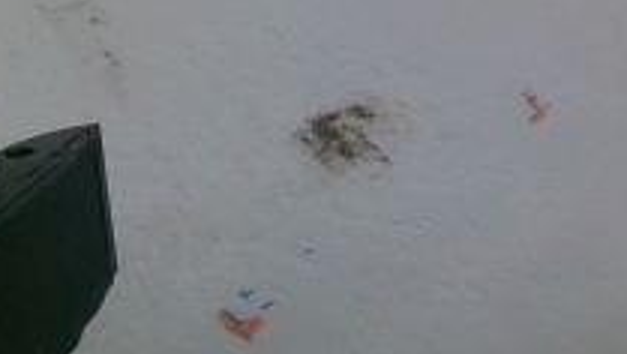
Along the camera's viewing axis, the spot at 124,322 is 130 mm out.
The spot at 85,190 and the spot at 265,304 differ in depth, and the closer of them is the spot at 85,190.
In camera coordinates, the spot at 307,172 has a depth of 155 mm.
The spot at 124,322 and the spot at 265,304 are 27 mm apart.
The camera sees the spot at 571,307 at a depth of 142 mm.
